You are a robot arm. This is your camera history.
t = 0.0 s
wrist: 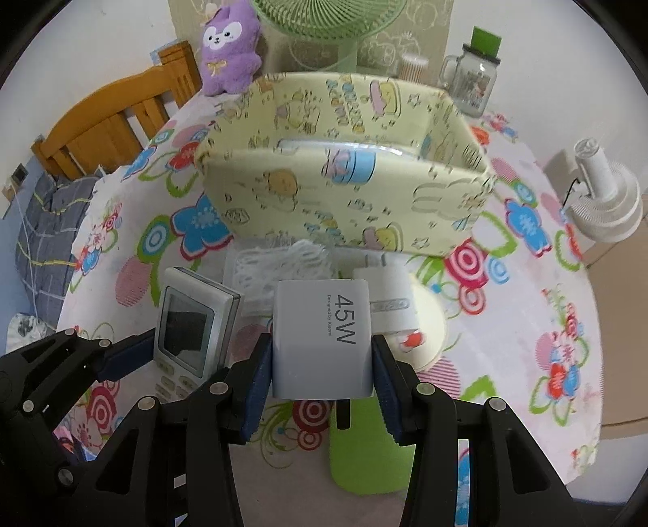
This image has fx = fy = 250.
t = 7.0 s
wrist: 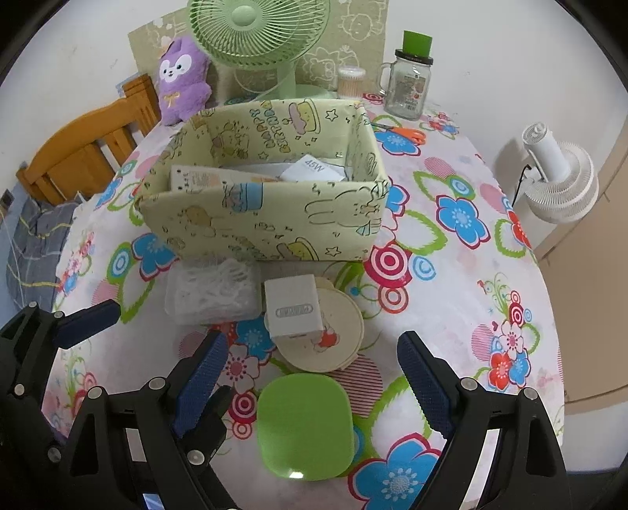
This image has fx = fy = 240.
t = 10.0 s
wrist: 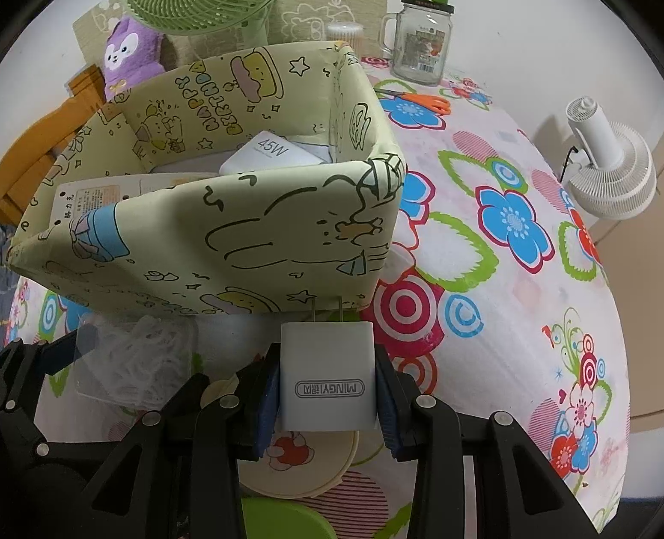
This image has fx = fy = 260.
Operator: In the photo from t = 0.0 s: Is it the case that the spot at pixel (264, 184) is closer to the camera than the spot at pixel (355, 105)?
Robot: yes
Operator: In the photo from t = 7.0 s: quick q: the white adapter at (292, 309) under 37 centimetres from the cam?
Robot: yes
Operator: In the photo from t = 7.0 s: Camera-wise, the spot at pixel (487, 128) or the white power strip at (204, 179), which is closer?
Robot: the white power strip at (204, 179)
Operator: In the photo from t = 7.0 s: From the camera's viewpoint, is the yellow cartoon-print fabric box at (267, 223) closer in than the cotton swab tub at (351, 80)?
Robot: yes
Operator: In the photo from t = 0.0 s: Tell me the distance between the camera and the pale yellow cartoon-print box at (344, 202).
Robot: 15.3 centimetres
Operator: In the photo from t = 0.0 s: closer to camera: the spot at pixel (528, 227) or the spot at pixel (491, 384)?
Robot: the spot at pixel (491, 384)
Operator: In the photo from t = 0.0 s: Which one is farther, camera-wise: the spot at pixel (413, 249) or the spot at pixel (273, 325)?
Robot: the spot at pixel (413, 249)
